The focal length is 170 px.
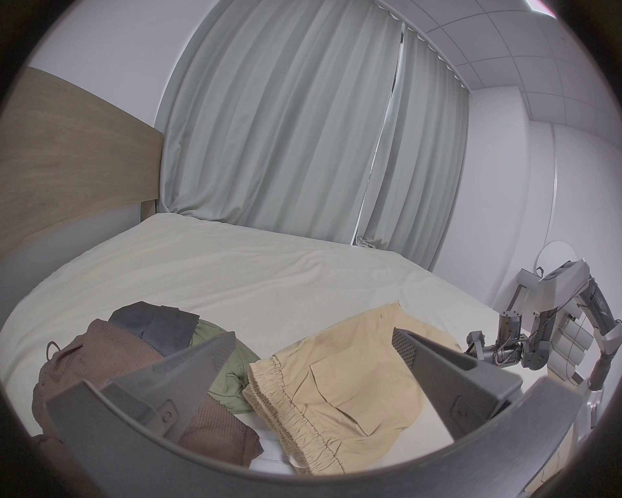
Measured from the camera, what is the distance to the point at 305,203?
114.4 cm

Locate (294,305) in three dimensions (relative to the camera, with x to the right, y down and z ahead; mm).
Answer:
(-39, 139, 401)

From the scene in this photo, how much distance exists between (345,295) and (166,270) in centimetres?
52.2

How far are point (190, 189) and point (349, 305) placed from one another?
1.05 m

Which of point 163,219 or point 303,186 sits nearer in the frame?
point 163,219

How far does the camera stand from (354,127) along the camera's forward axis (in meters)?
1.03

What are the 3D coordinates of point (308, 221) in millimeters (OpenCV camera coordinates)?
(-13, -204, 1208)

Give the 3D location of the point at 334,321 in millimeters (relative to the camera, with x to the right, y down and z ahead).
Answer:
(56, 172, 382)

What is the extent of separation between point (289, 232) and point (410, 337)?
1139mm

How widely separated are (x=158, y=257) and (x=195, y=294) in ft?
0.71

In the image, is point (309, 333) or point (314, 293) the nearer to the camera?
point (309, 333)

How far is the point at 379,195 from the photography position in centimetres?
133.7

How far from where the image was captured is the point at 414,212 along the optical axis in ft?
4.93

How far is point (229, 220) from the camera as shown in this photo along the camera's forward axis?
986 mm

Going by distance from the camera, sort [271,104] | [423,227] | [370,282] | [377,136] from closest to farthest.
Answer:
[370,282]
[271,104]
[377,136]
[423,227]

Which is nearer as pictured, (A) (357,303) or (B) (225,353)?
(B) (225,353)

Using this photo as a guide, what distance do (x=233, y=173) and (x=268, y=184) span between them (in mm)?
231

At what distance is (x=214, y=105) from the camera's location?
2.317ft

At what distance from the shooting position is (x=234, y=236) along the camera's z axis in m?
0.79

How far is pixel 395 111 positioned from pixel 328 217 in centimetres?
108.3

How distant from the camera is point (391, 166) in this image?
1229 mm

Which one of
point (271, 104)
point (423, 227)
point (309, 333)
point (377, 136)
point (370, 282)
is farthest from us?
point (423, 227)

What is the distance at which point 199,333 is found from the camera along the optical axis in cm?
20.3
